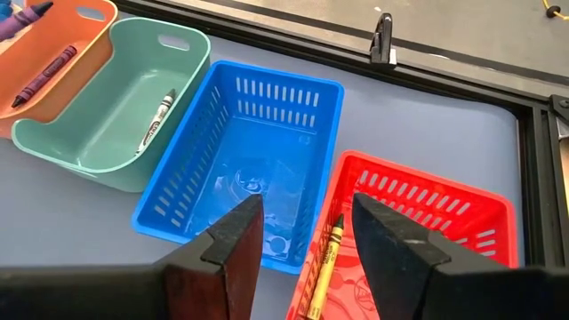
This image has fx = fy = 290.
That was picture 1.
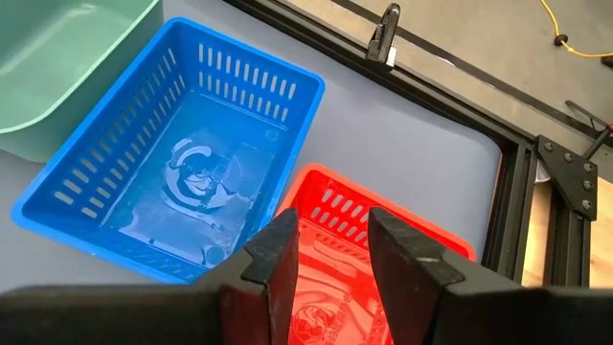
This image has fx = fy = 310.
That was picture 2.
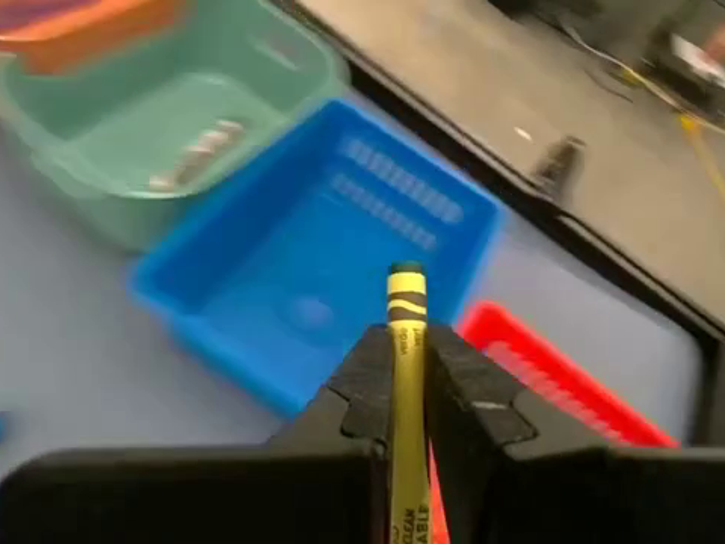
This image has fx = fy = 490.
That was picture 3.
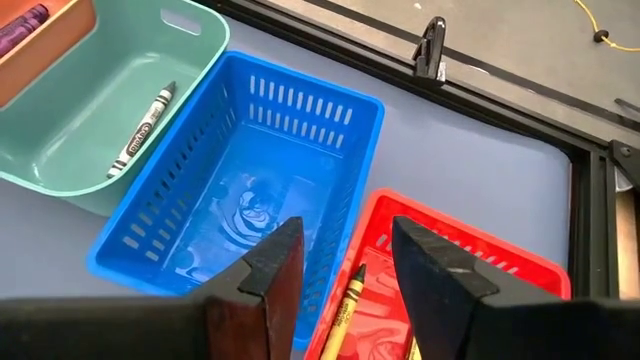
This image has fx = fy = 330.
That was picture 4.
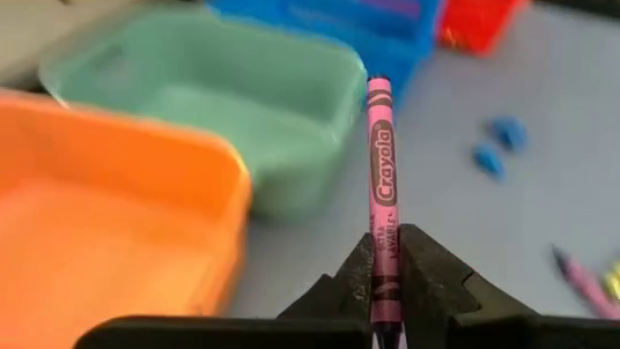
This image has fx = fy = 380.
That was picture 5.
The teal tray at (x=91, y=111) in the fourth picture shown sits 0.240 meters from the camera.
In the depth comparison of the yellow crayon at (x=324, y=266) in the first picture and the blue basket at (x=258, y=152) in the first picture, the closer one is the yellow crayon.
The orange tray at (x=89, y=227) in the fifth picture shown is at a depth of 0.207 meters.
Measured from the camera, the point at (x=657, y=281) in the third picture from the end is 0.340 meters away.
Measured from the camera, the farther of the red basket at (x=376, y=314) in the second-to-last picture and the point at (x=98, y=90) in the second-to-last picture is the point at (x=98, y=90) in the second-to-last picture.
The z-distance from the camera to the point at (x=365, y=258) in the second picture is 0.223 meters.
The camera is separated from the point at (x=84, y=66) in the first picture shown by 0.239 meters.
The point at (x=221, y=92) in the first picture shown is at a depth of 0.256 meters.
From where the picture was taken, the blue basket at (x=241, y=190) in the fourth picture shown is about 0.229 meters away.
